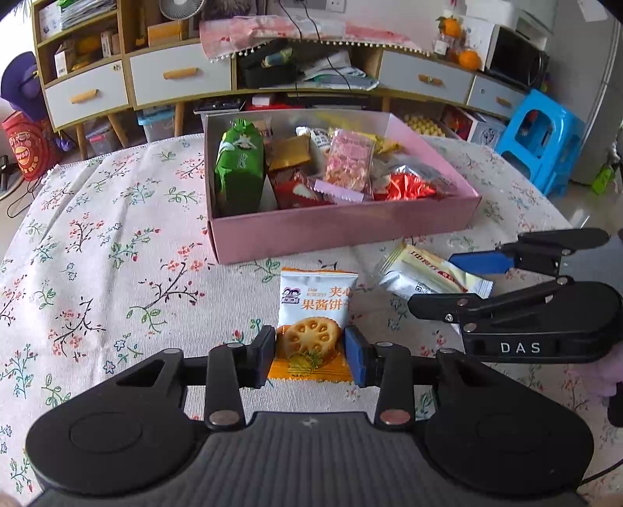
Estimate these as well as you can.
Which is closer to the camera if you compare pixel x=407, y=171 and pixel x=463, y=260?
Pixel x=463, y=260

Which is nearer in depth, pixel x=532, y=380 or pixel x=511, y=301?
Pixel x=511, y=301

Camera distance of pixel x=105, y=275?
Roughly 19.5 centimetres

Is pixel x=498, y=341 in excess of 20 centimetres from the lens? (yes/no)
No

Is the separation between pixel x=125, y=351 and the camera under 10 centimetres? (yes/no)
No

